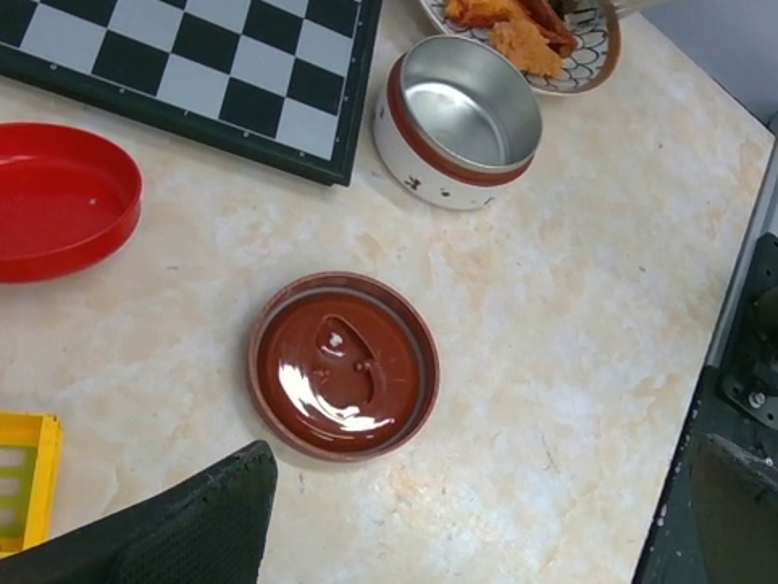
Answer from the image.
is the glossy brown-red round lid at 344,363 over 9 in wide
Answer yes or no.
no

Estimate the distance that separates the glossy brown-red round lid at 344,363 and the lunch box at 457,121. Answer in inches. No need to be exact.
9 in

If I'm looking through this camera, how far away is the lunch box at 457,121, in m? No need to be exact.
0.53 m

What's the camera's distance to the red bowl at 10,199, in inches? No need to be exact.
14 in

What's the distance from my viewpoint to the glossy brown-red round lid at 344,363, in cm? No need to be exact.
43 cm

